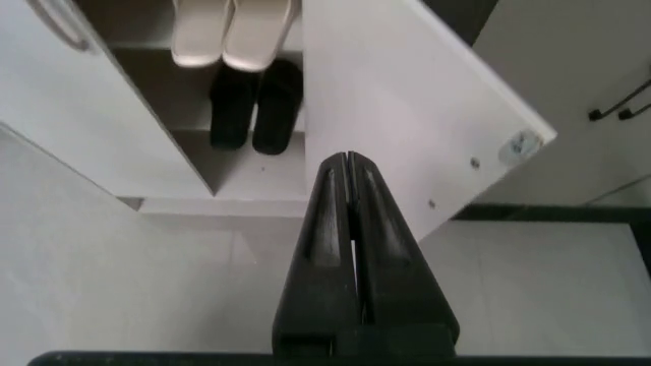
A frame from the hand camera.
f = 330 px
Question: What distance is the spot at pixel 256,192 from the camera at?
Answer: 100.7 centimetres

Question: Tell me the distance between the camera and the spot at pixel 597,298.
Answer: 102.7 centimetres

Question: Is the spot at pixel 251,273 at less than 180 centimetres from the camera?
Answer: yes

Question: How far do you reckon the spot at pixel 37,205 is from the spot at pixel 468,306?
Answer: 150.2 centimetres

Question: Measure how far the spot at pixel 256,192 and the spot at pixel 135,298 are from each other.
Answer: 50.4 centimetres

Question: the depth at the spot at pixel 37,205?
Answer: 116.4 centimetres

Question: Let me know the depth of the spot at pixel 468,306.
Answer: 101.3 centimetres

